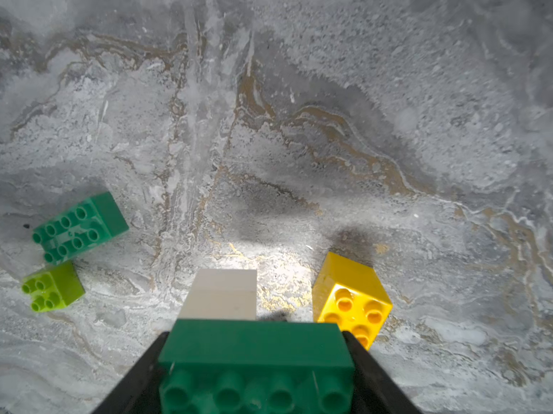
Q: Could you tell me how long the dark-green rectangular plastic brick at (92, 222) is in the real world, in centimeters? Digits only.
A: 7
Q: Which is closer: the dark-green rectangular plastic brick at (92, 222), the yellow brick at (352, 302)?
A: yellow brick
